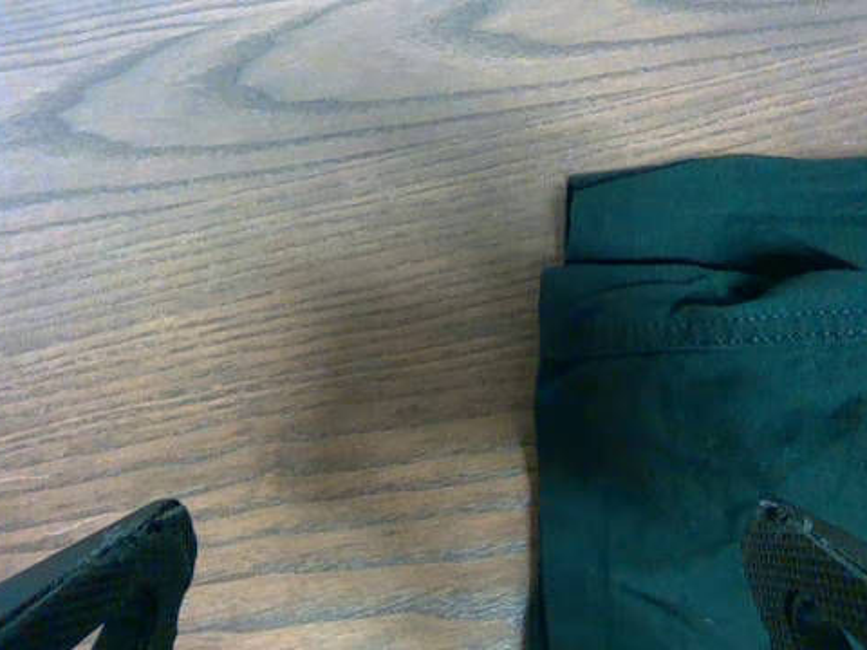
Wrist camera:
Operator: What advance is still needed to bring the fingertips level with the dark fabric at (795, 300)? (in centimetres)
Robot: 12.1
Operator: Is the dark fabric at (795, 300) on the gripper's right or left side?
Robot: right
